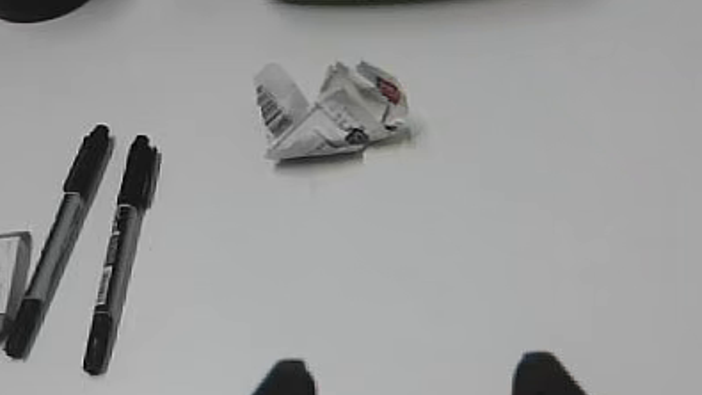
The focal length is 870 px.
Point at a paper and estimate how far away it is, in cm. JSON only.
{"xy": [359, 109], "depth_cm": 43.8}
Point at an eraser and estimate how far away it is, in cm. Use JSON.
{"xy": [0, 287], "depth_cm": 39.2}
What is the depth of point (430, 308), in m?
0.387
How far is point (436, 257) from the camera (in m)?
0.404
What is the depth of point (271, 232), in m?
0.418
